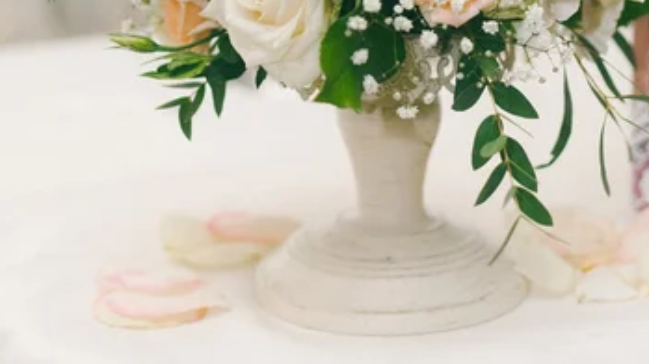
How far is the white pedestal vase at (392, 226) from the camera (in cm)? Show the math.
Endpoints: (256, 284), (525, 284)
Actual size ≈ 13.0 cm
Apparent size = 525 - 256 = 269 px
Focal length ≈ 2380 px
Depth = focal length · actual size / apparent size = 2380 · 13.0 / 269 = 115.0 cm
